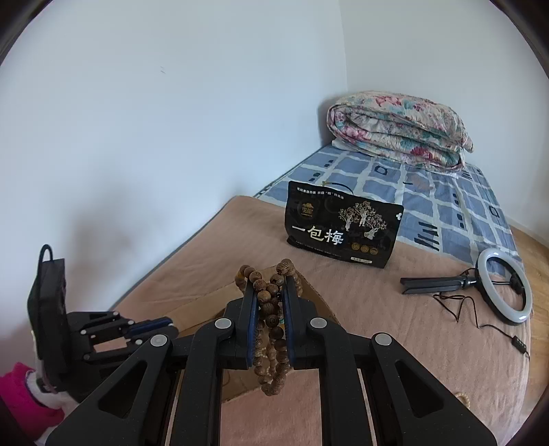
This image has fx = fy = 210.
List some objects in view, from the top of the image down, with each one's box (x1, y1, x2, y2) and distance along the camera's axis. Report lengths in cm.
- folded floral quilt: [327, 91, 473, 173], 69.6 cm
- black snack bag: [285, 181, 404, 268], 40.8 cm
- cardboard box: [166, 267, 339, 401], 32.8 cm

